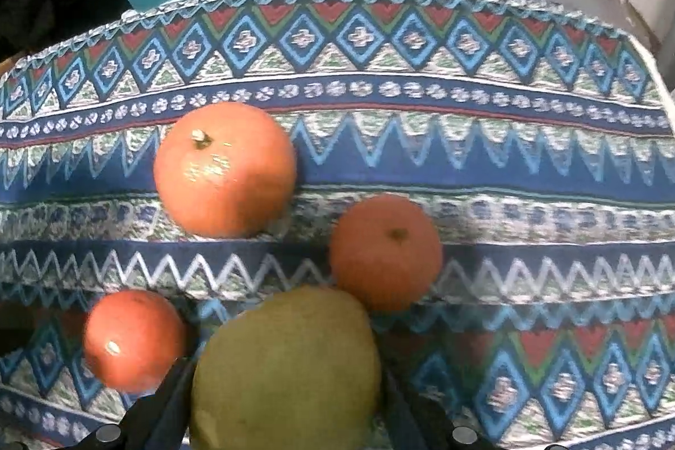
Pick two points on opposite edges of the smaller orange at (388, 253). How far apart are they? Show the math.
Real size ≈ 4.4 cm
Edges: (340, 218), (431, 285)
Apparent size = √((431 − 340)² + (285 − 218)²) = 113 px
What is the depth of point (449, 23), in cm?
16.6
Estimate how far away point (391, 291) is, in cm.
12.6
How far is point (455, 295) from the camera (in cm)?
15.2
